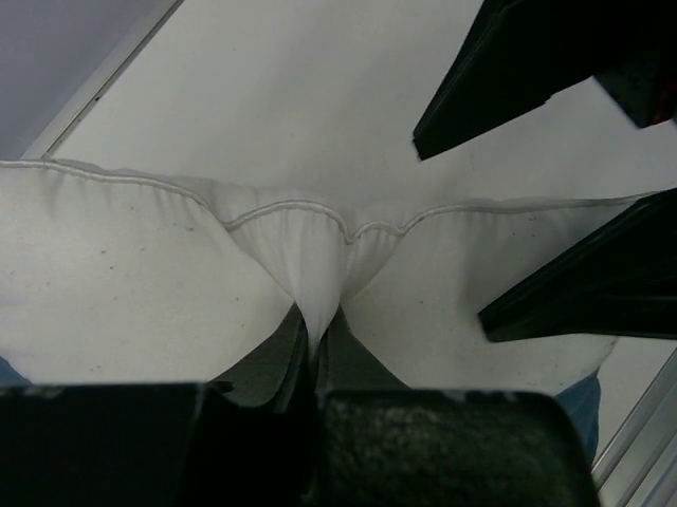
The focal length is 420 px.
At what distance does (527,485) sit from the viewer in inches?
1.14

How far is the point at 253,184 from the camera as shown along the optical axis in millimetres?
474

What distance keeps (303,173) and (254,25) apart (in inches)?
7.67

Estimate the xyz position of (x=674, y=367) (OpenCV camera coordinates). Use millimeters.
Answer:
(364, 116, 442)

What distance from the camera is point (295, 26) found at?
1.620ft

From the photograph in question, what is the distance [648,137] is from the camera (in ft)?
1.530

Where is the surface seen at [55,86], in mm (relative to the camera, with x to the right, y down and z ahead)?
(-317, -196, 465)

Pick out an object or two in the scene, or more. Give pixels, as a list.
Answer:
- pillow [117,286]

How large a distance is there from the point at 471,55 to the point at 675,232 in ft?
0.332

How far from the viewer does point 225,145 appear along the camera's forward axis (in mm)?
481

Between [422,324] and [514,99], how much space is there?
0.107 m

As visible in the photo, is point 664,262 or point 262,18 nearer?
point 664,262

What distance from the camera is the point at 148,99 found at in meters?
0.491

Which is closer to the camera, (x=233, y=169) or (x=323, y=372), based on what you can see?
(x=323, y=372)

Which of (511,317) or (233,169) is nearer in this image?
(511,317)

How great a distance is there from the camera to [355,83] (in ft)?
1.584

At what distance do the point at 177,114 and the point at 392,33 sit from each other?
0.893 feet

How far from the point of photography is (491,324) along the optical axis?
14.2cm
